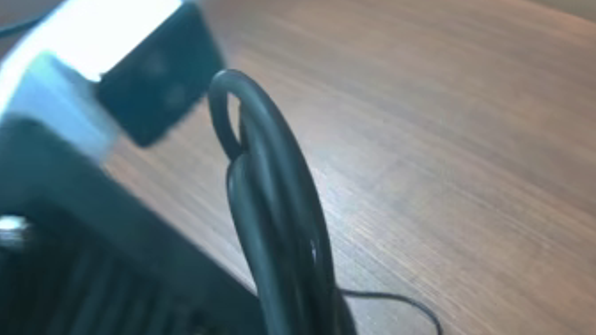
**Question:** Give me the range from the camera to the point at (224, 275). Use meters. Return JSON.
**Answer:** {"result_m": 0.122}

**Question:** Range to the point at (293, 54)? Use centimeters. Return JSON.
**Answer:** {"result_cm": 76.1}

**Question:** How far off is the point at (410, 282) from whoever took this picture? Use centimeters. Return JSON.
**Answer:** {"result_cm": 51.3}

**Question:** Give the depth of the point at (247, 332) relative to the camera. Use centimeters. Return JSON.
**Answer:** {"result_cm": 11.8}

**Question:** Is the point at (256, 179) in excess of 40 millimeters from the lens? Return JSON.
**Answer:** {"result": true}

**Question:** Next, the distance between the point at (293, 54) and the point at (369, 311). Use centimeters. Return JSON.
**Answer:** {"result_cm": 38.2}

